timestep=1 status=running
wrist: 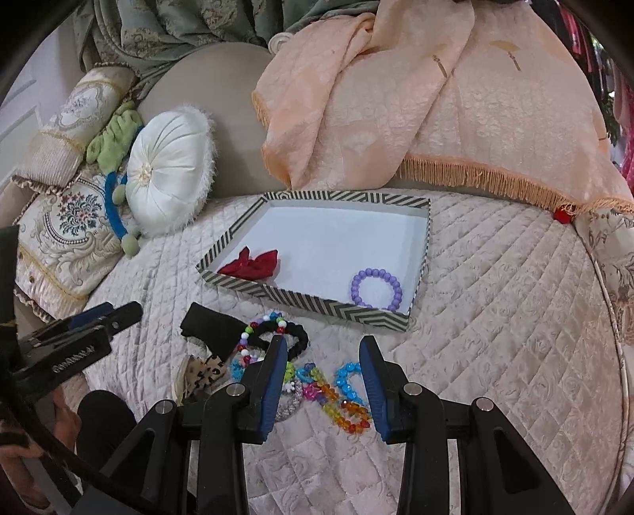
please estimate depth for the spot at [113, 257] approx. 57.1 centimeters
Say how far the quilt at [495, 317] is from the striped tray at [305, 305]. approx. 22.9 centimeters
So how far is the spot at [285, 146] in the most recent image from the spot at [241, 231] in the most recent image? approx. 20.5 centimeters
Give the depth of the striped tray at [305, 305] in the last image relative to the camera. approx. 28.9 centimeters
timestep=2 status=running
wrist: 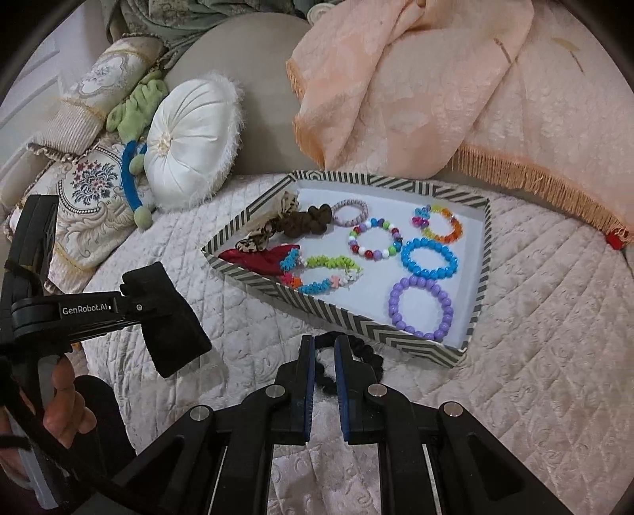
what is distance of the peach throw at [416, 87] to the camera approx. 27.3 centimeters
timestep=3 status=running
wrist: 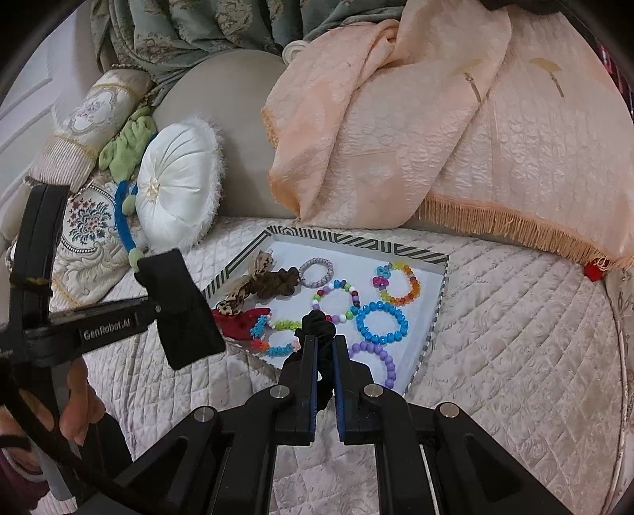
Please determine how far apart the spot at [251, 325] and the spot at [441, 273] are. approx. 27.0 centimeters
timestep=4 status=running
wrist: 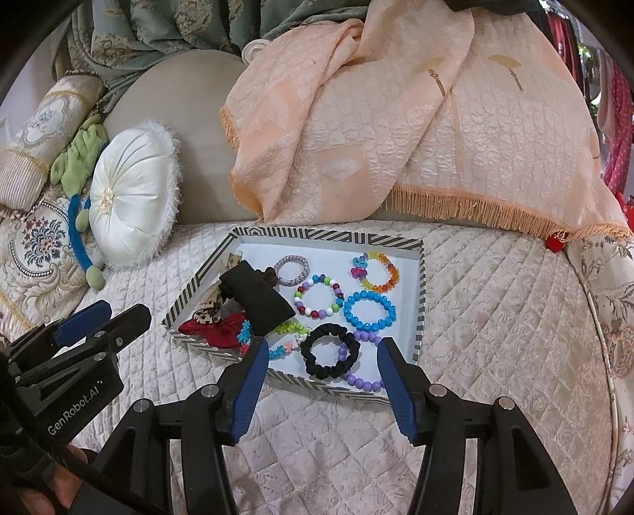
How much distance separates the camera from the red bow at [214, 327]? approx. 28.8 centimeters
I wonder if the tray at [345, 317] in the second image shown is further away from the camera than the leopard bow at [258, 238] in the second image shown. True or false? false
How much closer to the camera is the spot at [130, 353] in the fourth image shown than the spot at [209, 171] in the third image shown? 18.1 centimeters
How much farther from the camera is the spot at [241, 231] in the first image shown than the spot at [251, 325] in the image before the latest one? 13.5 centimeters
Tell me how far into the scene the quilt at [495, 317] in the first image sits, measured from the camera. approx. 22.8 centimeters
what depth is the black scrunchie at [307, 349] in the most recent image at approx. 26.2 centimeters
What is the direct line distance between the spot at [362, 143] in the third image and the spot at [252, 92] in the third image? approx. 30.7 centimeters
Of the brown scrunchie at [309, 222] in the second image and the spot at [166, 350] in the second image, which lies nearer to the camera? the spot at [166, 350] in the second image
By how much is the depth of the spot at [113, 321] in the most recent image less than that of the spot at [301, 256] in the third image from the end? 19.8 centimeters
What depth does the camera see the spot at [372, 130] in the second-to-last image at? approx. 33.9 centimeters
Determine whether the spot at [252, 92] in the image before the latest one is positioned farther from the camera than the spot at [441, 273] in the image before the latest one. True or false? true
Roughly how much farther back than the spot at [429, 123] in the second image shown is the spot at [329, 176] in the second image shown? approx. 8.9 centimeters
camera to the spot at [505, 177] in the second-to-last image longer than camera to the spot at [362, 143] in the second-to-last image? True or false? false
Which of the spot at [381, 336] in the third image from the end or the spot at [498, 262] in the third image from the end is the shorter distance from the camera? the spot at [381, 336] in the third image from the end
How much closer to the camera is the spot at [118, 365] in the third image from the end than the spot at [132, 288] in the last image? 18.5 centimeters
